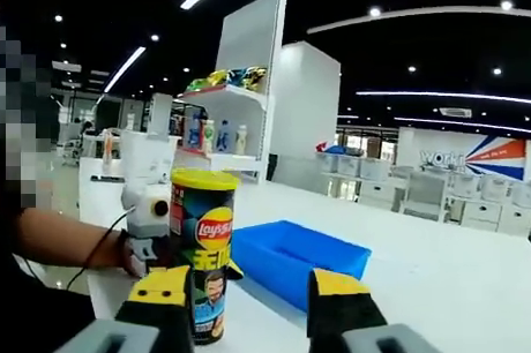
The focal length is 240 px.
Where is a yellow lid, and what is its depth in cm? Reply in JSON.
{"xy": [191, 178], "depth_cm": 21.7}
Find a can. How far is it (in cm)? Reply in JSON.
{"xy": [201, 209], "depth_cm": 21.2}
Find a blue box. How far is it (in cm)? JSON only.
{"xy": [306, 249], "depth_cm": 50.2}
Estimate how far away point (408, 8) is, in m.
2.019
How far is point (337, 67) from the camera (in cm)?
380.2
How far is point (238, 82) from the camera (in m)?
1.381
